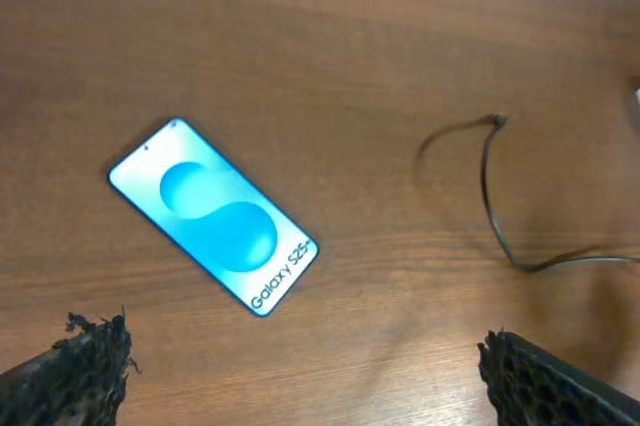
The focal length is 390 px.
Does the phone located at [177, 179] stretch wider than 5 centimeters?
yes

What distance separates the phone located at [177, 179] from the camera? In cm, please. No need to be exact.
29

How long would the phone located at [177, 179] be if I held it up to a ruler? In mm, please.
157

